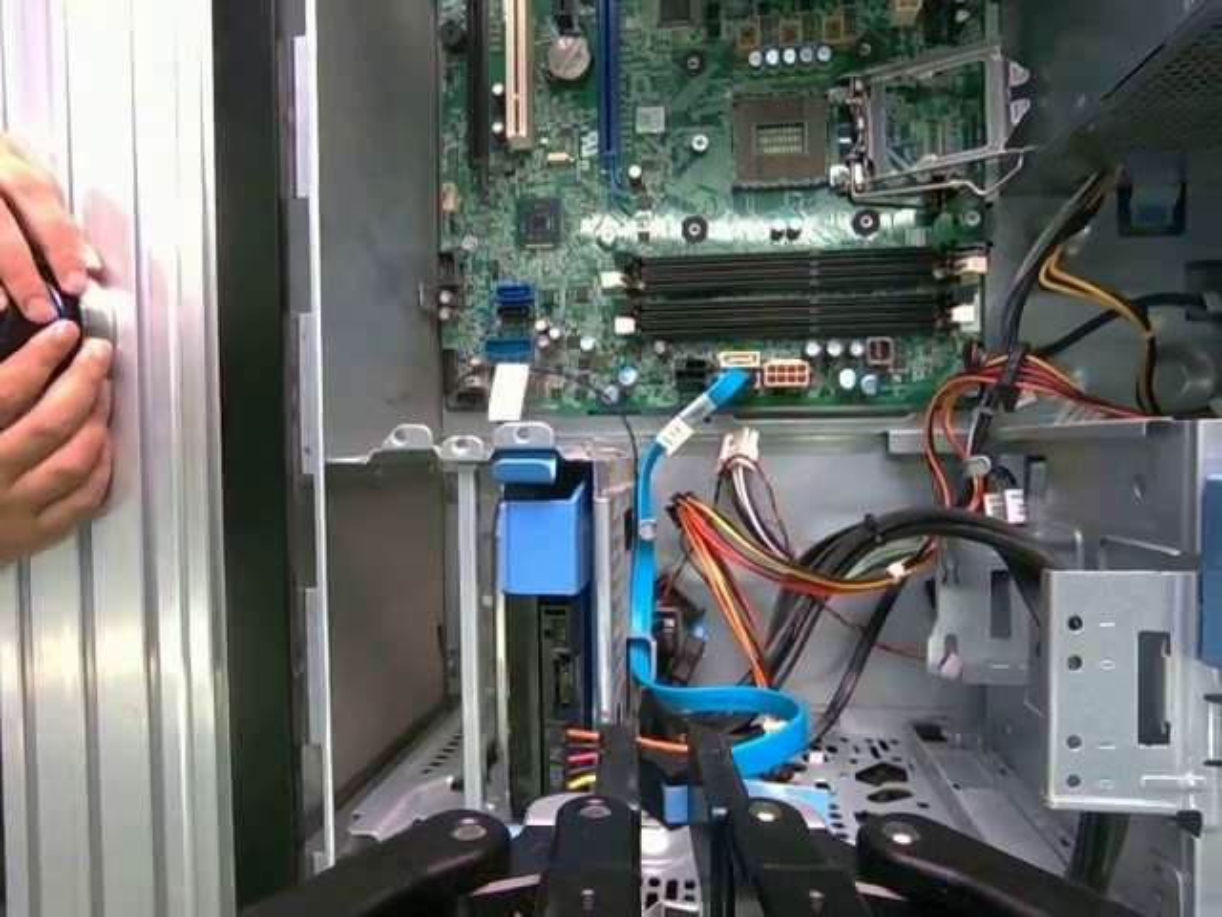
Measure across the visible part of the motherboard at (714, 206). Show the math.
Actual size ≈ 24.1 cm
Edge pixels: (440, 206), (984, 206)
Size in pixels = 984 - 440 = 544 px
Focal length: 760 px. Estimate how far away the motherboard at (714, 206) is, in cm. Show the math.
Depth = focal length * actual size / size in pixels = 760 * 24.1 / 544 = 33.7 cm
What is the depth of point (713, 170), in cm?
33.7
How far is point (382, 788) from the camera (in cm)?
25.3
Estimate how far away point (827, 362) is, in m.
0.331
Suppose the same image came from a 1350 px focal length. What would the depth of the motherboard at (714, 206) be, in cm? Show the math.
Depth = focal length * actual size / size in pixels = 1350 * 24.1 / 544 = 59.8 cm
